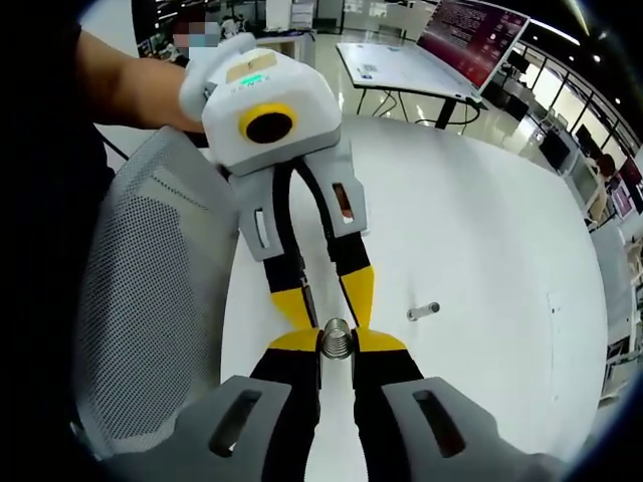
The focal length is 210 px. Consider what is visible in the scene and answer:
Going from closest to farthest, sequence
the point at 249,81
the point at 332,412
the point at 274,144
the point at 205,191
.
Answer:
the point at 249,81 < the point at 274,144 < the point at 332,412 < the point at 205,191

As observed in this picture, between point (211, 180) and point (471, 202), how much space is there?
0.440 metres

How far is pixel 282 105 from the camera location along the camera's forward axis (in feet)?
0.254

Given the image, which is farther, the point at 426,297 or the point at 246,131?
the point at 426,297

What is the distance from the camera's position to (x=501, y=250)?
291 mm

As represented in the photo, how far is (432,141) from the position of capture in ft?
1.380

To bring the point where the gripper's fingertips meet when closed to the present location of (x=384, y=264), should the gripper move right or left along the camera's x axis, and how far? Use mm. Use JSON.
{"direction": "right", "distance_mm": 66}

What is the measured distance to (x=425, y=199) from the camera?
12.98 inches

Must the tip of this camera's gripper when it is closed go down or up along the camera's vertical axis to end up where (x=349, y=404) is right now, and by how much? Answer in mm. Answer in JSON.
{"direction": "down", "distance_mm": 123}

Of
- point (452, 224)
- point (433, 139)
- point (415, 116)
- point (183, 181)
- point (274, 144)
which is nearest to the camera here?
point (274, 144)

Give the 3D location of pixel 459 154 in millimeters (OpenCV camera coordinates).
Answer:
(306, -199, 410)

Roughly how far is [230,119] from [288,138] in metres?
0.034

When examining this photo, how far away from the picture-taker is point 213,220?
0.277m

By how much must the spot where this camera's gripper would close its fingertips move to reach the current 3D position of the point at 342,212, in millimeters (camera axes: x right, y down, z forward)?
(4, -79, 13)

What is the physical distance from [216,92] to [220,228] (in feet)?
0.823

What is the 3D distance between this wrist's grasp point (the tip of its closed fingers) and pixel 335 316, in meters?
0.114

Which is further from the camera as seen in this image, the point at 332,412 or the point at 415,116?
the point at 415,116

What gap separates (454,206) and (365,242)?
187 mm

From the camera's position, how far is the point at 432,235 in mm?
296

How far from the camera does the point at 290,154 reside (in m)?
0.121

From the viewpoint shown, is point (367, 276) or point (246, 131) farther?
point (367, 276)

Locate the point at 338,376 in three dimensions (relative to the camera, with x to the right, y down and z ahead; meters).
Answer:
(0.009, 0.153, 0.202)

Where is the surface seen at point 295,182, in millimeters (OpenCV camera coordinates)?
(-54, -90, 330)

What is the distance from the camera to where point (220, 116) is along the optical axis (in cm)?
7.3

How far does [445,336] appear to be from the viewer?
225 mm

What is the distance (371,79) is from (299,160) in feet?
0.862

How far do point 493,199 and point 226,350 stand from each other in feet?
1.757
